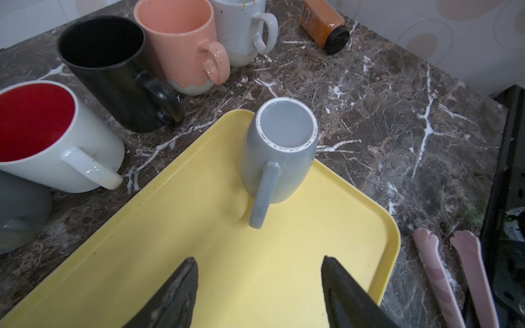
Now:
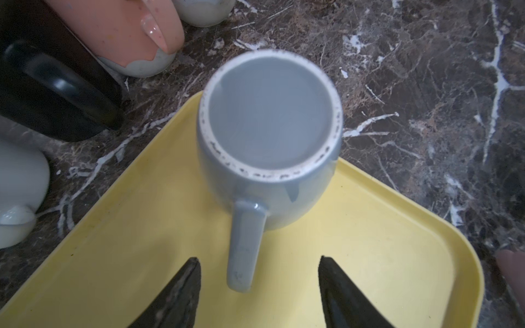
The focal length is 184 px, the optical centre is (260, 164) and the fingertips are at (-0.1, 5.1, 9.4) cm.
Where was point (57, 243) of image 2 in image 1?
[126, 198]
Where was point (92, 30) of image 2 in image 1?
[173, 65]
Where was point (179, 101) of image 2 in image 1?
[215, 114]
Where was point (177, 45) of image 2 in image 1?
[224, 80]
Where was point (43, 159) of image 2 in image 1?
[120, 140]
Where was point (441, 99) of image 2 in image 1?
[390, 134]
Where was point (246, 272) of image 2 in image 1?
[264, 209]
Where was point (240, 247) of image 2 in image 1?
[263, 190]
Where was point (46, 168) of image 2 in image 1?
[122, 146]
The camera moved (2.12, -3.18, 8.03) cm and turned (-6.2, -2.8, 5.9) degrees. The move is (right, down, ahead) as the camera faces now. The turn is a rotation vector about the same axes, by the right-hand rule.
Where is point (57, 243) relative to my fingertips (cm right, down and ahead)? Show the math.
Match in image 1: (126, 198)
Lens distortion: small
With the camera's turn undone = (126, 198) rotated by (6.2, 2.8, -5.9) degrees = (144, 189)
Shift in x = 144 - 57 = 87 px
Pixels from centre = 144 - 260 = -116 px
Depth = (focal length · move right - pixels from centre · move ahead) / shift = (184 · 2.12 - (-116) · 8.03) / 87 = (390.08 - (-931.48)) / 87 = 1321.56 / 87 = 15.2 cm
Right of the camera ≈ -16.9 cm
Down from the camera ≈ 6.1 cm
From the fingertips = (right, down, depth) - fingertips = (-16.9, 6.1, 15.2) - (-0.1, 5.1, 9.4) = (-16.8, 1.0, 5.8) cm
Between the fingers? no
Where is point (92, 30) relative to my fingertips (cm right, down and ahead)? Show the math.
Match in image 1: (173, 65)
Lens distortion: small
With the camera's turn undone = (173, 65) rotated by (6.2, 2.8, -5.9) degrees = (168, 50)
Shift in x = 168 - 92 = 76 px
Pixels from centre = 168 - 260 = -92 px
Depth = (focal length · move right - pixels from centre · move ahead) / shift = (184 · 2.12 - (-92) · 8.03) / 76 = (390.08 - (-738.76)) / 76 = 1128.84 / 76 = 14.9 cm
Right of the camera ≈ -13.7 cm
Down from the camera ≈ -10.2 cm
From the fingertips = (right, down, depth) - fingertips = (-13.7, -10.2, 14.9) - (-0.1, 5.1, 9.4) = (-13.6, -15.3, 5.5) cm
Between the fingers? no
